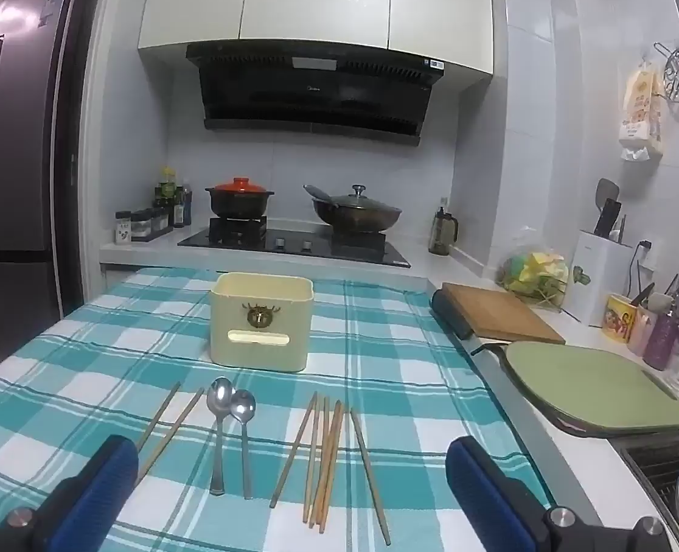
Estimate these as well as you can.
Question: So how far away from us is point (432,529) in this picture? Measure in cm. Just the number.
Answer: 30.7

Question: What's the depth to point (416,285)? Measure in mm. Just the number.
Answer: 1081

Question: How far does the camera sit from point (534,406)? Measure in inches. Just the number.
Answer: 17.7

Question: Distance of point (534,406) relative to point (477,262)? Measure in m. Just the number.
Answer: 0.841

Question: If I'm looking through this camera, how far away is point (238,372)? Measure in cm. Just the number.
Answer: 55.9

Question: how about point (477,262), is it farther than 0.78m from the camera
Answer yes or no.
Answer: yes

